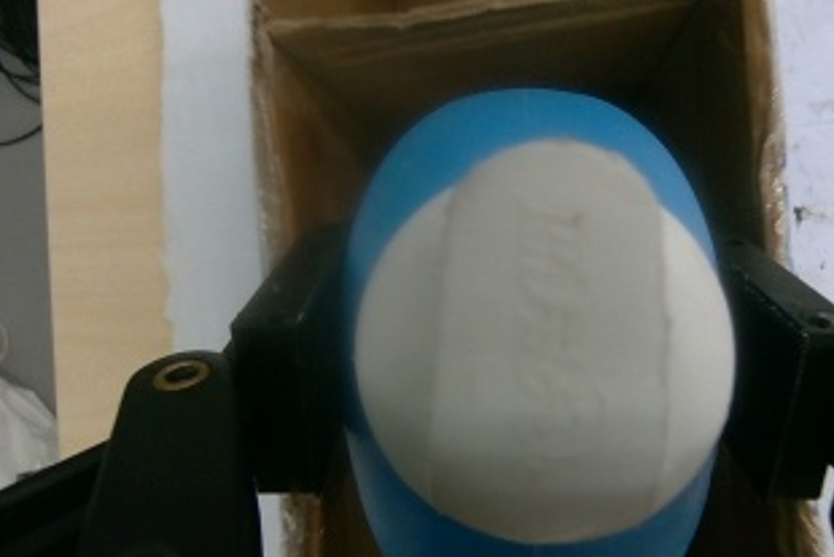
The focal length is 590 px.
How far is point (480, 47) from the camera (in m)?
0.130
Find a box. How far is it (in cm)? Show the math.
Location: (657, 12)
Edges: (255, 87), (772, 81)
Span in pixels = sqrt((772 - 255)^2 + (87 - 81)^2) = 517 px
Physical span: about 10.0 cm
Distance = focal length * physical span / span in pixels = 590 * 10.0 / 517 = 11.4 cm
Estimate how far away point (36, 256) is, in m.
1.082
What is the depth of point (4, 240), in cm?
109.4
